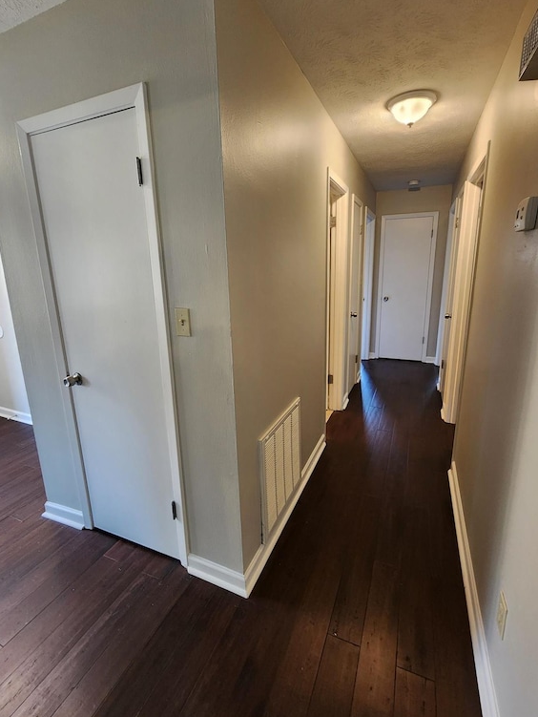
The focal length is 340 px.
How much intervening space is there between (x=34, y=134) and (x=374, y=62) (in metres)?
1.66

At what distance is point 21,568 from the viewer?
1734mm

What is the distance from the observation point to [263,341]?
60.7 inches

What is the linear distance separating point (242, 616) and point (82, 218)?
5.99 ft

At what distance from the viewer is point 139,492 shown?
5.62 ft

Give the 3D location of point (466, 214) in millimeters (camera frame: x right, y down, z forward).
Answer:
(1604, -1177, 2705)

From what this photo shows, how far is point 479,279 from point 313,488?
1657 mm

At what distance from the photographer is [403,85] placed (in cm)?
186

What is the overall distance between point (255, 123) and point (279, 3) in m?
0.47

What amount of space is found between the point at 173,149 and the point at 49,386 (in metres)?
1.38

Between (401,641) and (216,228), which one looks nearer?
(216,228)

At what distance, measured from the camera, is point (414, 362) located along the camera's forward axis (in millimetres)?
4942

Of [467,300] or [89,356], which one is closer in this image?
[89,356]

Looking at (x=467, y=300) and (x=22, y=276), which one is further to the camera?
(x=467, y=300)

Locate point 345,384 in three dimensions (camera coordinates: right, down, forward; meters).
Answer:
(0.80, 0.26, 3.59)

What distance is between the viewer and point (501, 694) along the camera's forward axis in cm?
107

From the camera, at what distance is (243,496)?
1479 mm

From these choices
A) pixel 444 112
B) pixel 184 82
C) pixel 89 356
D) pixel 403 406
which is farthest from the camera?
pixel 403 406

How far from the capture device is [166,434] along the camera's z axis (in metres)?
1.53

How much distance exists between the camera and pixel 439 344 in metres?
4.64

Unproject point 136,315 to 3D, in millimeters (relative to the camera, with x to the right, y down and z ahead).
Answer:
(-568, -189, 1439)

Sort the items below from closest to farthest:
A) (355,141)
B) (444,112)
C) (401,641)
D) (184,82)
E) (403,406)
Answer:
(184,82) → (401,641) → (444,112) → (355,141) → (403,406)

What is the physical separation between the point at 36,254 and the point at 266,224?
1.11m
